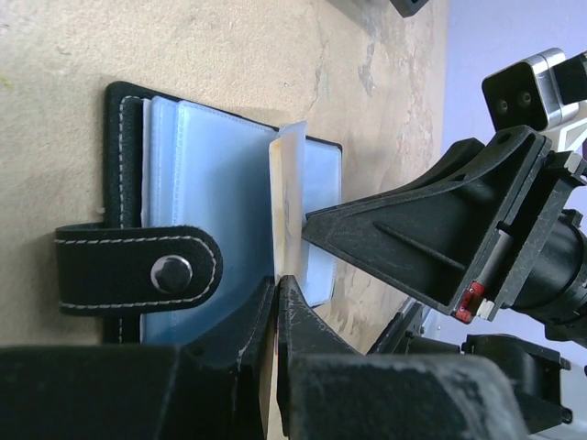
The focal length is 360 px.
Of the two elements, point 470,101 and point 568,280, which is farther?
point 470,101

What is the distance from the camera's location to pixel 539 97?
194mm

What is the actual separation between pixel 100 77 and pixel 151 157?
0.03 meters

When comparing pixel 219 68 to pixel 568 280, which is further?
pixel 568 280

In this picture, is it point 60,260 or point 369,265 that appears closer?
point 60,260

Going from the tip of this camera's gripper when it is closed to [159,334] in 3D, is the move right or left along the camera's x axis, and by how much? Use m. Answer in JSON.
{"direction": "left", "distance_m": 0.038}

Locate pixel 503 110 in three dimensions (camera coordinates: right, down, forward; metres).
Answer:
(0.128, -0.070, 0.220)

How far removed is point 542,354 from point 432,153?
29.8 centimetres

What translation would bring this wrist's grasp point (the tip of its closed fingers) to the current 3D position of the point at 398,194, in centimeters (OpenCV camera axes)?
(5.8, -3.9, 2.9)

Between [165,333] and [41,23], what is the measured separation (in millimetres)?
95

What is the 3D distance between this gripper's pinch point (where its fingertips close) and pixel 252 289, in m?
0.02

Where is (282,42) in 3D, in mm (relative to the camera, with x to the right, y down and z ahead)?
(-8, -90, 177)

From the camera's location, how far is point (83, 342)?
10.4cm

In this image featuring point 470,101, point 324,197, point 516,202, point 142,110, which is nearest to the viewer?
point 142,110

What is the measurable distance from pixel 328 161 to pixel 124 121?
0.13 m

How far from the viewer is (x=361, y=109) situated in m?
0.27

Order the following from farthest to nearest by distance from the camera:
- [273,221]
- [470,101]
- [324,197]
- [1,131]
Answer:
[470,101] > [324,197] > [273,221] > [1,131]

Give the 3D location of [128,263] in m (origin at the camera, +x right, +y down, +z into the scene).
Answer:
(-0.041, 0.010, 0.085)

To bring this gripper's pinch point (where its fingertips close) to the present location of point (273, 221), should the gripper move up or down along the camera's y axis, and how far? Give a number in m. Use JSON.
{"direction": "up", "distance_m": 0.025}

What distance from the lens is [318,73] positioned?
0.21m

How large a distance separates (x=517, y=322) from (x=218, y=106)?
2.133 ft

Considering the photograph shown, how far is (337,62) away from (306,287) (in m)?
0.14

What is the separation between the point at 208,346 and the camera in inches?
2.99

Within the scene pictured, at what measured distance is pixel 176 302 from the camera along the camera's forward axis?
87 millimetres

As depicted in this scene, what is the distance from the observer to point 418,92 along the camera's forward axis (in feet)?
1.38

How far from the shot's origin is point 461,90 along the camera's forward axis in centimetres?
57.0

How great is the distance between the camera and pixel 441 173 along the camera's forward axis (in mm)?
207
